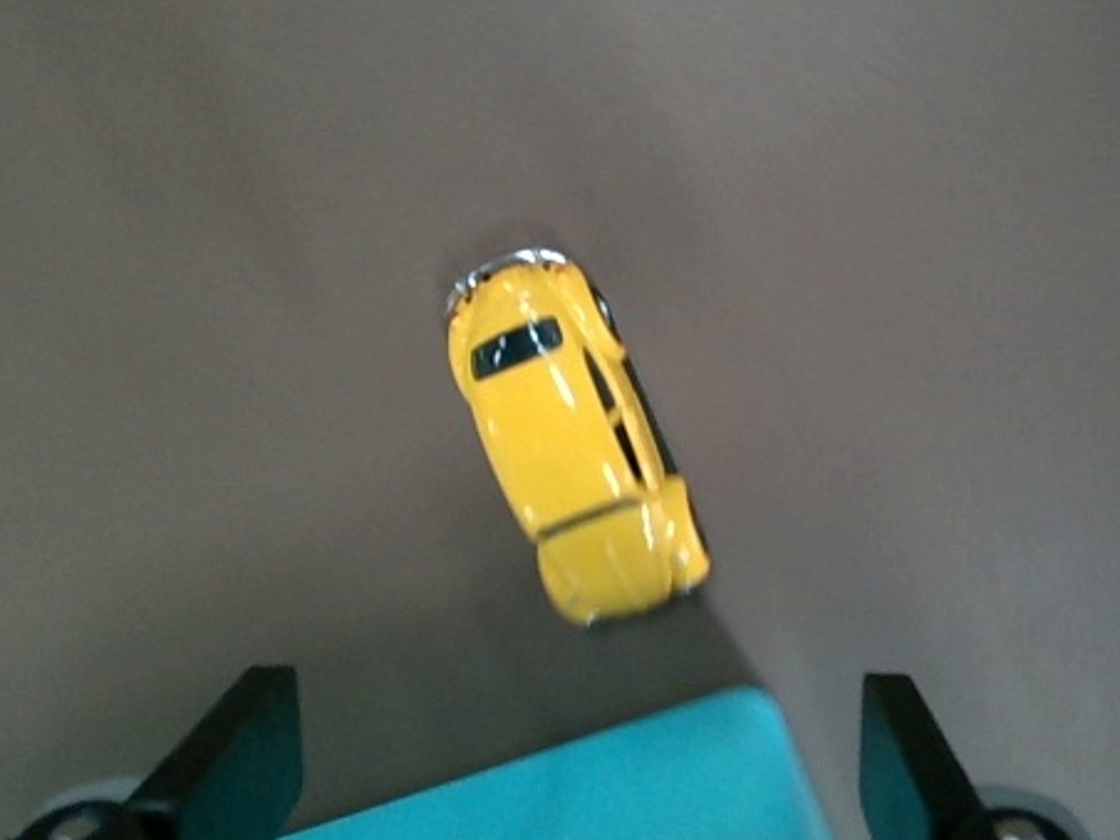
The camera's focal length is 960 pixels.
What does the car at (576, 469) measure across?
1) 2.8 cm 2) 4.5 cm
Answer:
2)
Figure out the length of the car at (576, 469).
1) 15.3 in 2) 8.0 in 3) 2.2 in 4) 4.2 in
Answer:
4)
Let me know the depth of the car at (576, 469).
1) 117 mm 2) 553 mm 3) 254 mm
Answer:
3)
